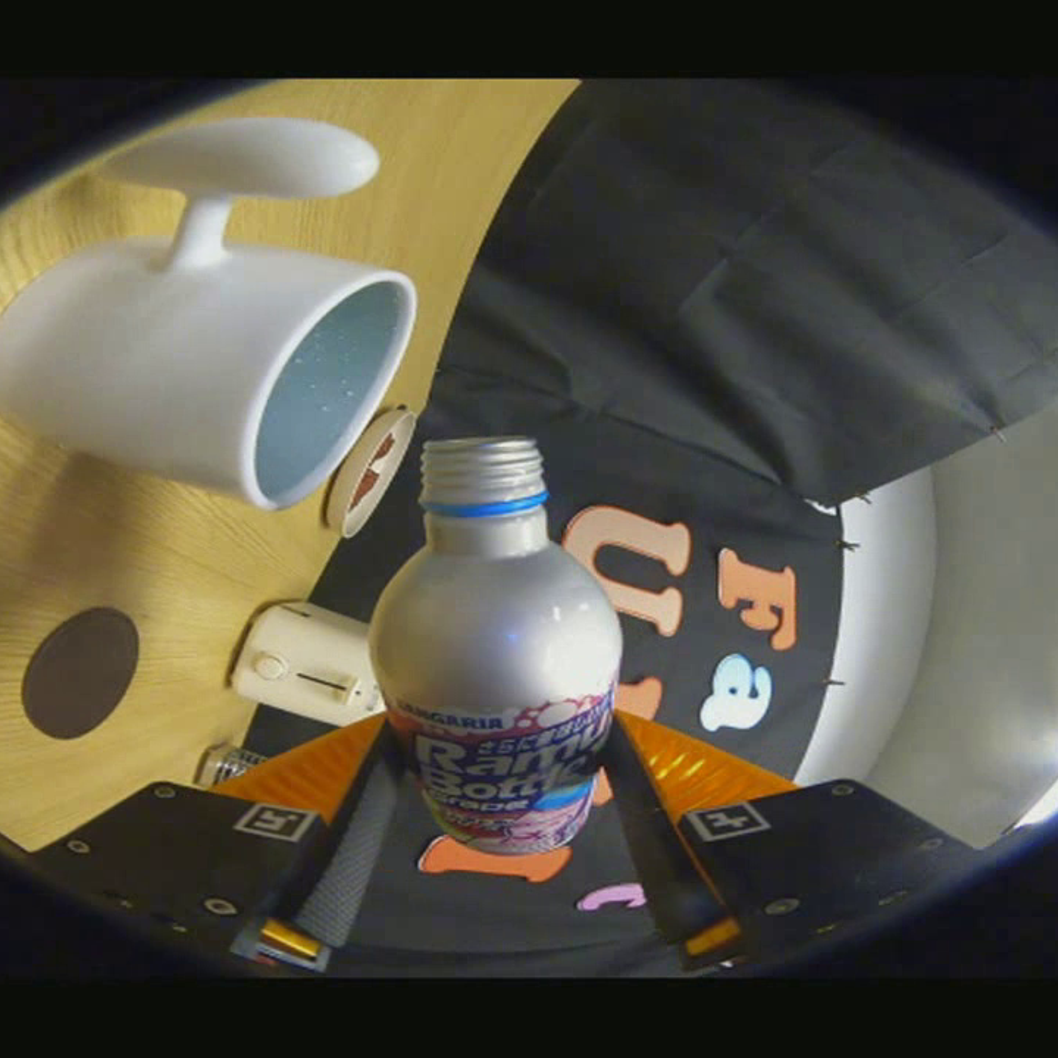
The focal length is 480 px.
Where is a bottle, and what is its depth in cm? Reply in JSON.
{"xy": [495, 634], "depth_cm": 9.9}
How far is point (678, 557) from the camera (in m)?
0.853
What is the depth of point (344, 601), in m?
0.682
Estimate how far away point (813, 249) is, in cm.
42.5
